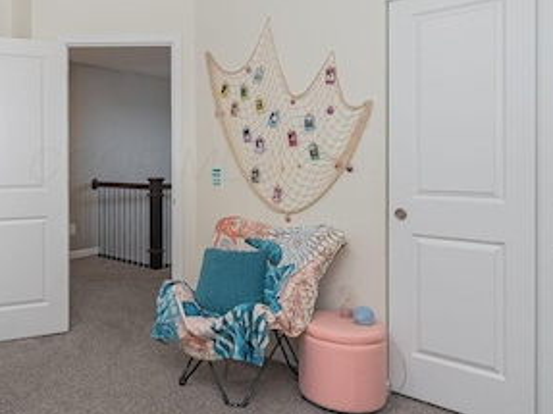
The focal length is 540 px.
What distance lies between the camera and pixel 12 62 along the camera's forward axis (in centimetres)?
326

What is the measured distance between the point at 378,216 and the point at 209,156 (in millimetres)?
1241

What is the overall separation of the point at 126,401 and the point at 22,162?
171 centimetres

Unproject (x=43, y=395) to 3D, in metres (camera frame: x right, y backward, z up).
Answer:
(-1.19, -2.67, -0.97)

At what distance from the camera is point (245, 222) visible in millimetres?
3339

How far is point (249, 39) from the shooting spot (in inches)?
136

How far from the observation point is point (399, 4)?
9.57 ft

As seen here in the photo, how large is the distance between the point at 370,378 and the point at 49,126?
8.11ft

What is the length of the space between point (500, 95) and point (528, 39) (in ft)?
0.85

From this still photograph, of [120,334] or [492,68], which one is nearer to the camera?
[492,68]

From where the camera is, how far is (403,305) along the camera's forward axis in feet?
10.0

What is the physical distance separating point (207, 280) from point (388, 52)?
1538 mm

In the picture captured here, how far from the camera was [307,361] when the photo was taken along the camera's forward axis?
285 centimetres

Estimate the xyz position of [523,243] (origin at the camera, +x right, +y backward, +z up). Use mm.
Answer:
(1036, -2737, -146)

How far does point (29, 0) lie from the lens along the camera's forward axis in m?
3.48

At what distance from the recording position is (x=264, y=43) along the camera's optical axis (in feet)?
11.1

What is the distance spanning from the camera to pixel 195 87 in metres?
3.76

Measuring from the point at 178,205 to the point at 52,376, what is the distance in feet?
4.67

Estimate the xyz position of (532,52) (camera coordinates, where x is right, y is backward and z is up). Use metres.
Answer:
(1.06, -2.63, 0.68)

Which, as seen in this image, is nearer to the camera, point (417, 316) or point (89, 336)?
point (417, 316)

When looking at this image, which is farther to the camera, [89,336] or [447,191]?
[89,336]
